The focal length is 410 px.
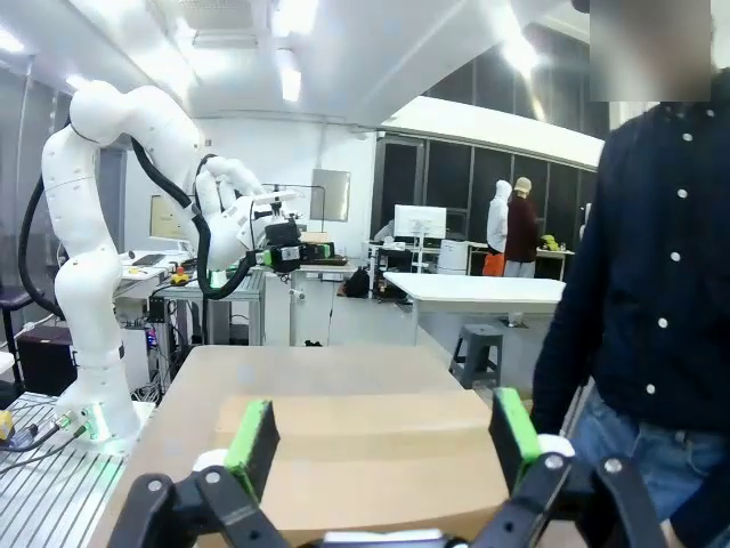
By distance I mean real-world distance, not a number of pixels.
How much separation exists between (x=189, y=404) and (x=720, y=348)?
2.686 feet

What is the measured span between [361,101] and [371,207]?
1760 millimetres

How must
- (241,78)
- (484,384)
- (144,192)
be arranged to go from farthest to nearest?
(144,192) → (241,78) → (484,384)

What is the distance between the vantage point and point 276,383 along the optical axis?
2.601 feet

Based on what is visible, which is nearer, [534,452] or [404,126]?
[534,452]

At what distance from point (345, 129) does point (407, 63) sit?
7.786 ft

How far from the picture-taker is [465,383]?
9.279 feet

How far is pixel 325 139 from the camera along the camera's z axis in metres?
5.497

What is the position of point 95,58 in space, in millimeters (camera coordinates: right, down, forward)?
(-2335, -1957, 2628)

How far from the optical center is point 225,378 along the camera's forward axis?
785 millimetres

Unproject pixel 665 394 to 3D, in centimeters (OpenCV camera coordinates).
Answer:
(40.9, 14.9, 44.3)

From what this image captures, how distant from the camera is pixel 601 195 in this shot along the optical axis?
1.819 ft

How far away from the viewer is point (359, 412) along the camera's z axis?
49.7cm

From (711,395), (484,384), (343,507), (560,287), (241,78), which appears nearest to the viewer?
(343,507)

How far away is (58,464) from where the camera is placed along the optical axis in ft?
1.913

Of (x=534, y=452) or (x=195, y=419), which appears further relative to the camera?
(x=195, y=419)

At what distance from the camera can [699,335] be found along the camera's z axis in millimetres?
394

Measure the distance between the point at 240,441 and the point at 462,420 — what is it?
41.6cm

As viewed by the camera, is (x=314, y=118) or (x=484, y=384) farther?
(x=314, y=118)

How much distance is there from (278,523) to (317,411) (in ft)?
0.678

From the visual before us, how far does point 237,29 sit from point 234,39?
0.546ft

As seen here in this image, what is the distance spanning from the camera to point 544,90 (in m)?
5.404

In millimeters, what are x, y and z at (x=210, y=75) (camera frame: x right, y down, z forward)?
(-1537, -2076, 3530)
